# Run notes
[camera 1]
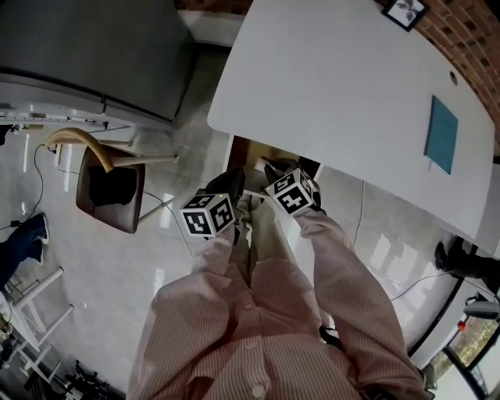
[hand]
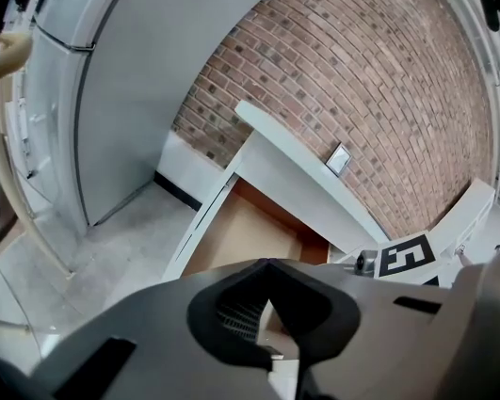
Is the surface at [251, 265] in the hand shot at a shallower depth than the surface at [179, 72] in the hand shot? yes
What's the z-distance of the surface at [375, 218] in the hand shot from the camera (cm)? 82.1
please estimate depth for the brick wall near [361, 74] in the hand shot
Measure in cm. 40.6
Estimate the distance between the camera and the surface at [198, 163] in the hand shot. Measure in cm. 79.1
